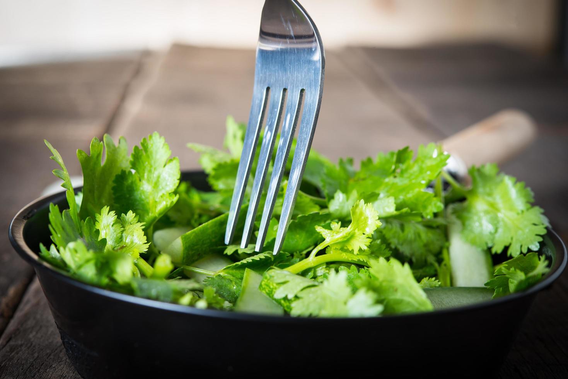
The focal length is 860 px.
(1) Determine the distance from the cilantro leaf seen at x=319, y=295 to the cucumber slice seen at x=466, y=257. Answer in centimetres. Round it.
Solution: Approx. 9 centimetres.
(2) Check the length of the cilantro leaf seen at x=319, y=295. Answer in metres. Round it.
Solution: Approx. 0.03 metres.
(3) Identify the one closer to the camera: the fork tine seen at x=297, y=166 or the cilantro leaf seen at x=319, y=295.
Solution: The cilantro leaf.
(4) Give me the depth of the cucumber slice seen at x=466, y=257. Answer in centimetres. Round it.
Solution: Approx. 31 centimetres.
